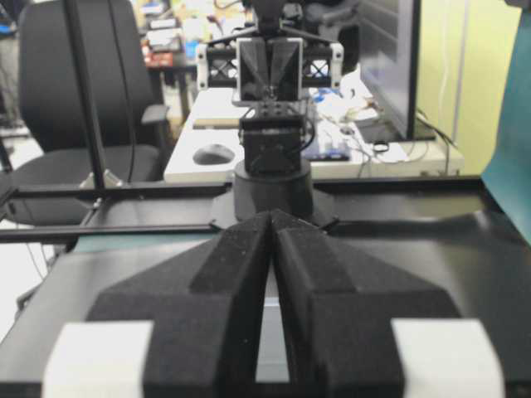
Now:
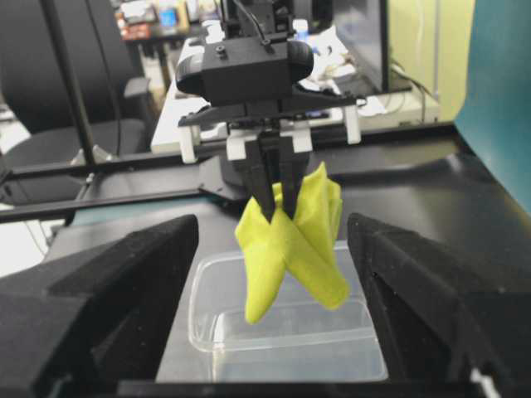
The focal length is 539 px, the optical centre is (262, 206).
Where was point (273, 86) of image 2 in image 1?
moved
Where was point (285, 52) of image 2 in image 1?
moved
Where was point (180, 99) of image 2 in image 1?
[198, 130]
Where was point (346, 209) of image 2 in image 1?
hidden
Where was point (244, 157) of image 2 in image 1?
moved
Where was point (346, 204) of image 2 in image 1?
hidden
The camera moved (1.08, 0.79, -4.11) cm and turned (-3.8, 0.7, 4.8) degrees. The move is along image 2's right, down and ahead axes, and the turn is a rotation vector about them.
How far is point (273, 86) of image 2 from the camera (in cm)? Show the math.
Match in image 1: it moved, so can't triangulate
Depth ≈ 38.6 cm
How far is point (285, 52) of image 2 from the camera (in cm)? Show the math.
Match in image 1: it moved, so can't triangulate
Depth ≈ 38.1 cm
